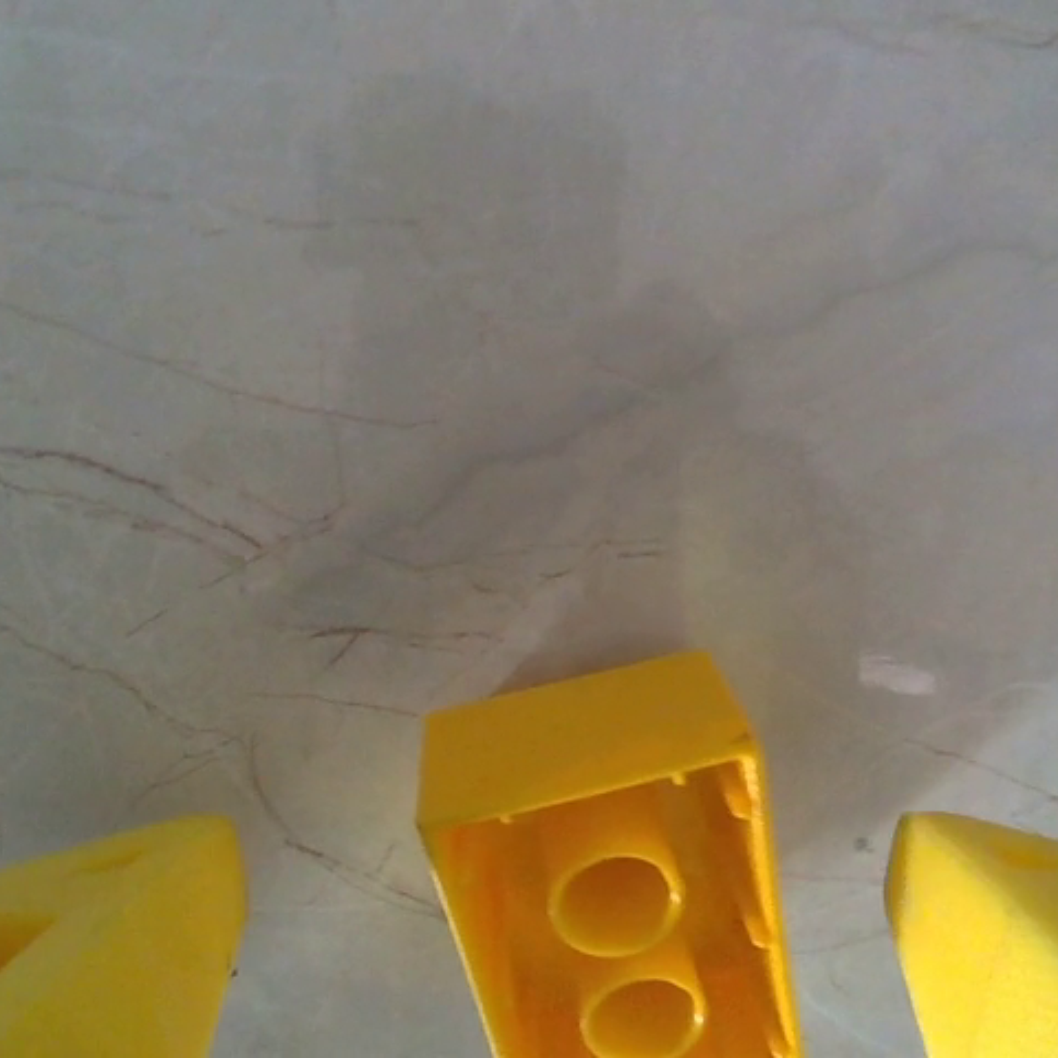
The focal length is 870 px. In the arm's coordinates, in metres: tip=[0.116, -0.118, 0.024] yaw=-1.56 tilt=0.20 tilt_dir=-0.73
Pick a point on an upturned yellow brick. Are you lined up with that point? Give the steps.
Upturned yellow brick: at (605, 884)
Going straight down, the gripper lands at: (565, 859)
Error right in the picture ≈ 0.002 m
Error up in the picture ≈ 0.003 m
Picture right, in the arm's axes = (cos(yaw), sin(yaw)) = (cos(-1.56), sin(-1.56)) = (0.011, -1.000)
Picture up, in the arm's axes = (-sin(yaw), cos(yaw)) = (1.000, 0.011)
Move = error right × picture right + error up × picture up = 0.002 × (0.011, -1.000) + 0.003 × (1.000, 0.011) = (0.003, -0.002) m
New position = tip + move = (0.116, -0.118) + (0.003, -0.002) = (0.119, -0.120) m
Distance to move = √(0.003² + (-0.002)²) = 0.004 m
Lined up (within 0.02 m)? 0.004 < 0.02, so yes
